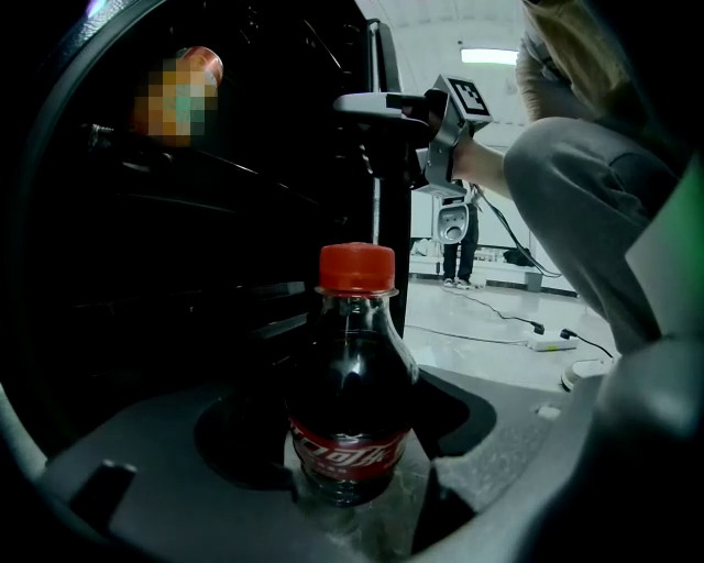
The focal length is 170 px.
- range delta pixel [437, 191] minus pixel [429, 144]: 0.033 meters
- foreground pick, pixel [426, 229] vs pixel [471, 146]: pixel [471, 146]
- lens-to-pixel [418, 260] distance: 2.467 meters
